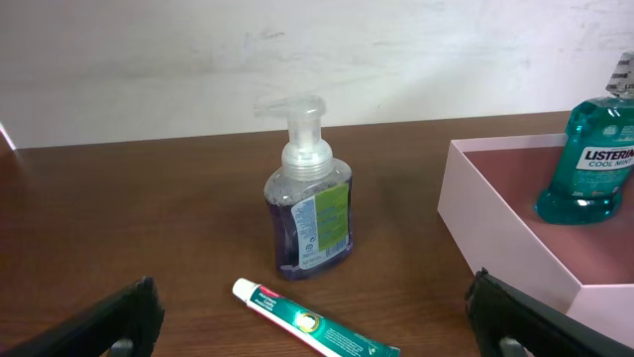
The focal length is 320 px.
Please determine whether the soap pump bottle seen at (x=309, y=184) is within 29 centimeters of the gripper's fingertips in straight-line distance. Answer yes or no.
yes
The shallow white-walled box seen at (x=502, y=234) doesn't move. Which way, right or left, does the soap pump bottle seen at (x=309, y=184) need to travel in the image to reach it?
right
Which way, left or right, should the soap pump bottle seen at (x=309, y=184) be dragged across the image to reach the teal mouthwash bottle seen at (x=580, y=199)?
right
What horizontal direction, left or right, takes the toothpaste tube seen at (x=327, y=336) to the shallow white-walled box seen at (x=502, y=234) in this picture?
right
